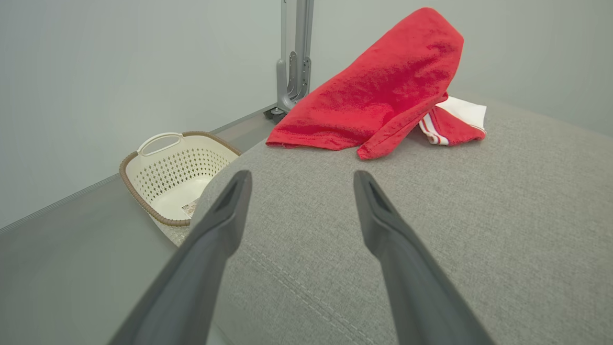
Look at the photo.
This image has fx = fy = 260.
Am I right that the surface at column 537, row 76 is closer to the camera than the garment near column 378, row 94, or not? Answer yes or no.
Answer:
No
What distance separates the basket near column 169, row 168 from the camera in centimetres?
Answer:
70.0 centimetres
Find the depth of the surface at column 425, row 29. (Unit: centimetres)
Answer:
27.5 centimetres
